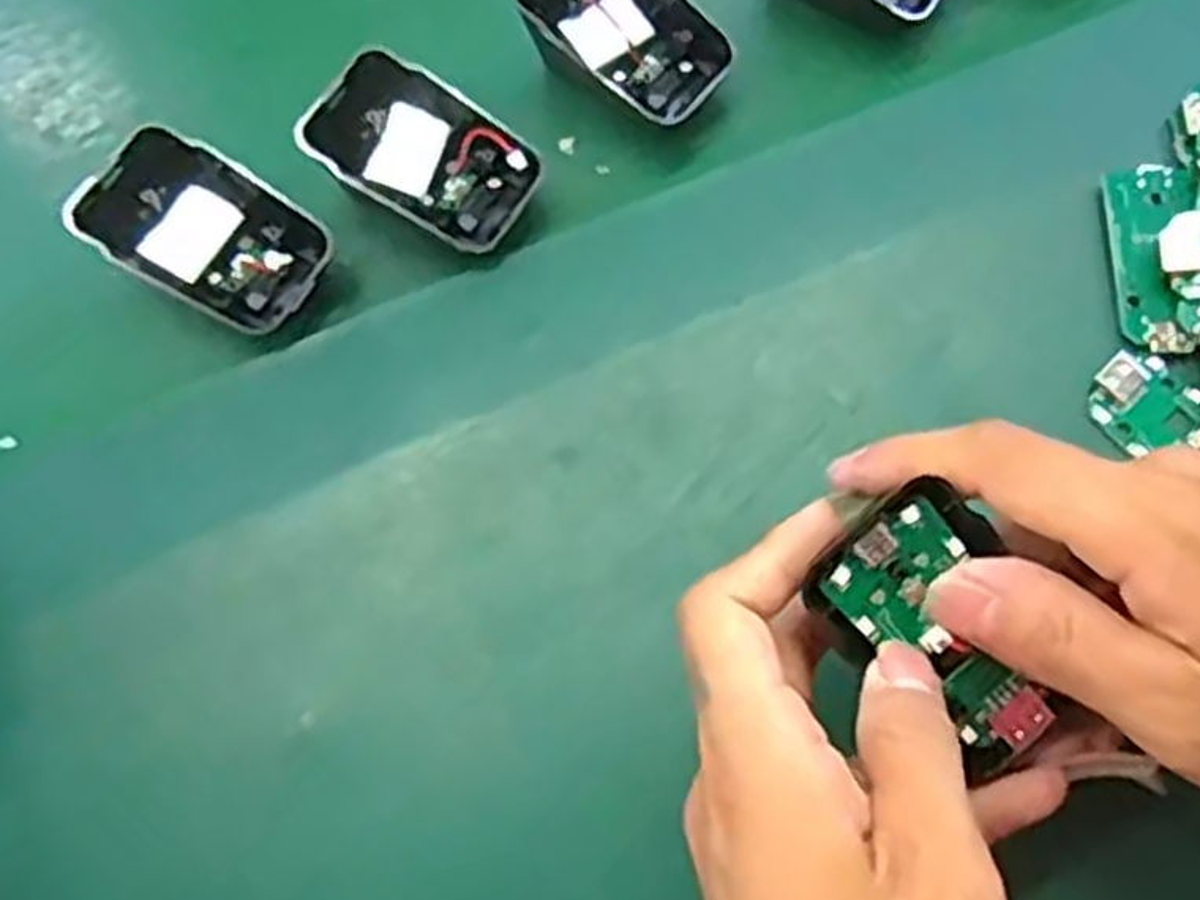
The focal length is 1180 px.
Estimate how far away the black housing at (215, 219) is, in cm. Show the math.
Edge pixels: (87, 179), (308, 303)
True size ~ 7.9 cm
Size in the image = sqrt((308 - 87)**2 + (303 - 179)**2) = 253 px
Depth = focal length * true size / size in the image = 1180 * 7.9 / 253 = 36.8 cm
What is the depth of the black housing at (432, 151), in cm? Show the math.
Edge pixels: (327, 90), (519, 219)
True size ~ 7.5 cm
Size in the image = sqrt((519 - 327)**2 + (219 - 90)**2) = 231 px
Depth = focal length * true size / size in the image = 1180 * 7.5 / 231 = 38.3 cm
